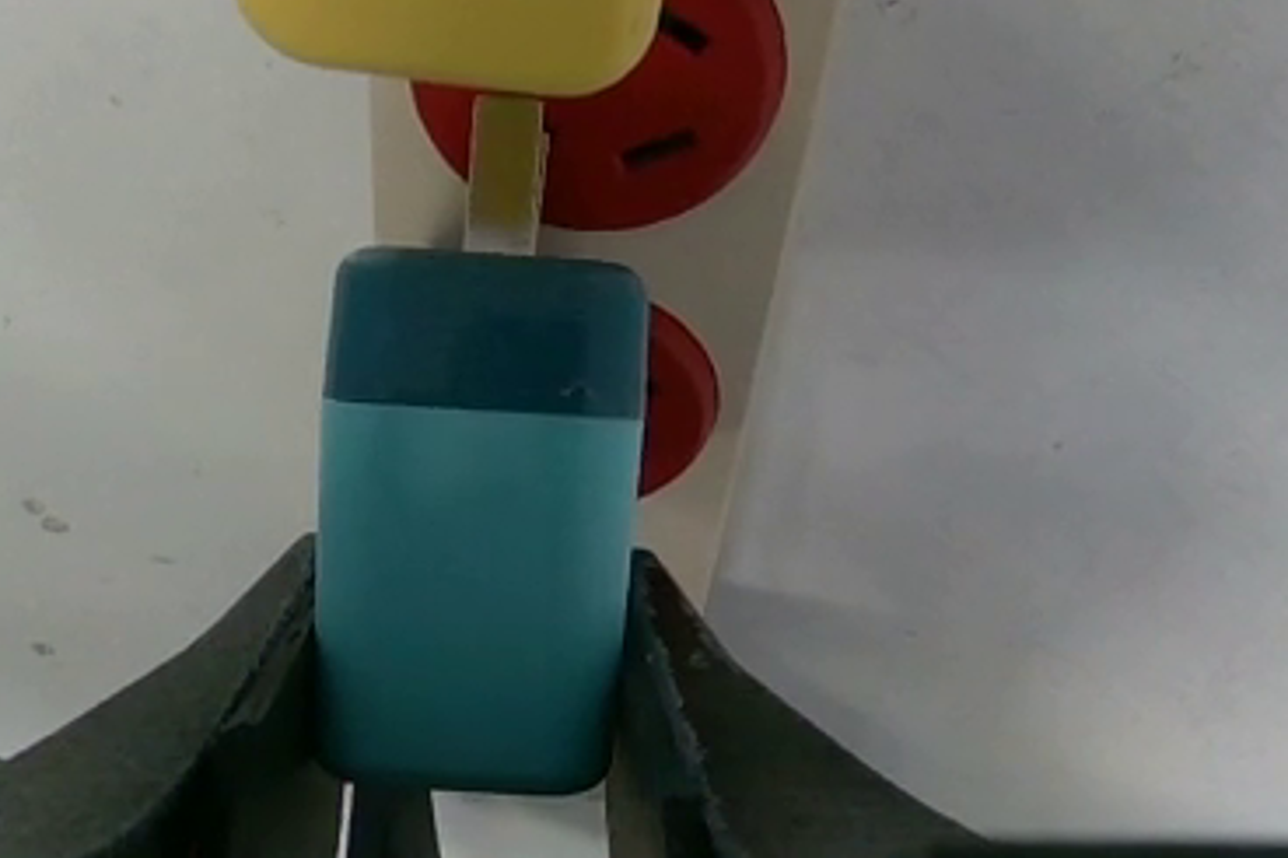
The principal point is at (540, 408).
How many inches is the teal two-port plug from the camera along each axis? The axes are x right, y down, z forward; give signed x, y, z.
Answer: (-0.2, -0.1, 4.5)
